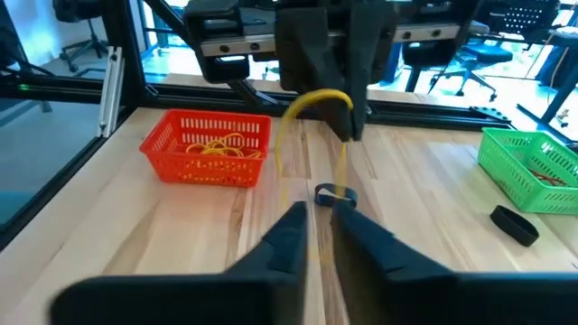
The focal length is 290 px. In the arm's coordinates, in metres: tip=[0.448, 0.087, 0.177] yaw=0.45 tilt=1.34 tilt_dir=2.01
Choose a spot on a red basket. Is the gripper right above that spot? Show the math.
Red basket: pixel (185, 127)
Going straight down, the gripper lands: below the image
Gap right in the image ≈ -0.164 m
Gap up in the image ≈ 0.311 m
Image right, in the arm's axes = (cos(yaw), sin(yaw)) = (cos(0.45), sin(0.45)) = (0.900, 0.435)
Image up, in the arm's axes = (-sin(yaw), cos(yaw)) = (-0.435, 0.900)
Move = gap right * image right + gap up * image up = -0.164 * (0.900, 0.435) + 0.311 * (-0.435, 0.900) = (-0.283, 0.209) m
Goal = tip + move = (0.448, 0.087) + (-0.283, 0.209) = (0.165, 0.296) m
Distance to move = sqrt((-0.283)^2 + 0.209^2) = 0.352 m
Lined up (within 0.02 m)? 0.352 >= 0.02, so no
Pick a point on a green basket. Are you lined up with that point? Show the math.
Green basket: pixel (510, 165)
Going straight down, the gripper lands: below the image
Gap right in the image ≈ 0.312 m
Gap up in the image ≈ 0.267 m
Image right, in the arm's axes = (cos(yaw), sin(yaw)) = (cos(0.45), sin(0.45)) = (0.900, 0.435)
Image up, in the arm's axes = (-sin(yaw), cos(yaw)) = (-0.435, 0.900)
Move = gap right * image right + gap up * image up = 0.312 * (0.900, 0.435) + 0.267 * (-0.435, 0.900) = (0.165, 0.376) m
Goal = tip + move = (0.448, 0.087) + (0.165, 0.376) = (0.613, 0.463) m
Distance to move = sqrt(0.165^2 + 0.376^2) = 0.411 m
Lined up (within 0.02 m)? 0.411 >= 0.02, so no
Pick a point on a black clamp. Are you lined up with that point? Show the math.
Black clamp: pixel (326, 199)
Going straight down, the gripper lands: below the image
Gap right in the image ≈ 0.044 m
Gap up in the image ≈ 0.205 m
Image right, in the arm's axes = (cos(yaw), sin(yaw)) = (cos(0.45), sin(0.45)) = (0.900, 0.435)
Image up, in the arm's axes = (-sin(yaw), cos(yaw)) = (-0.435, 0.900)
Move = gap right * image right + gap up * image up = 0.044 * (0.900, 0.435) + 0.205 * (-0.435, 0.900) = (-0.050, 0.204) m
Goal = tip + move = (0.448, 0.087) + (-0.050, 0.204) = (0.398, 0.291) m
Distance to move = sqrt((-0.050)^2 + 0.204^2) = 0.210 m
Lined up (within 0.02 m)? 0.210 >= 0.02, so no
